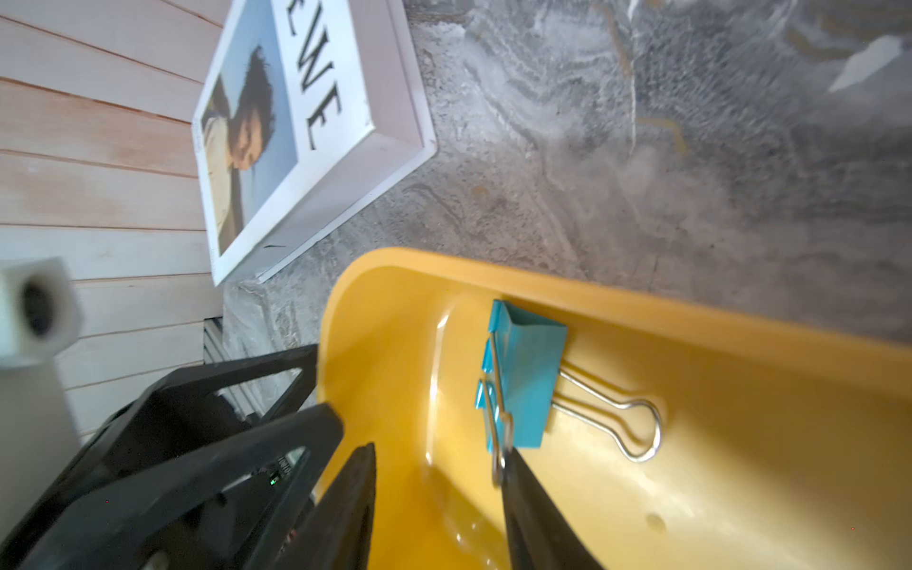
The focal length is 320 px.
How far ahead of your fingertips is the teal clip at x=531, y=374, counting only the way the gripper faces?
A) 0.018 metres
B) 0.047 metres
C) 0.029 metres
C
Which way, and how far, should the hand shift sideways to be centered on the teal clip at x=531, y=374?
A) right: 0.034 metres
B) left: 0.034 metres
A
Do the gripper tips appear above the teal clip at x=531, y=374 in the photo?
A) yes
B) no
B
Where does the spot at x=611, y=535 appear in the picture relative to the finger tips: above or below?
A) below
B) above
A
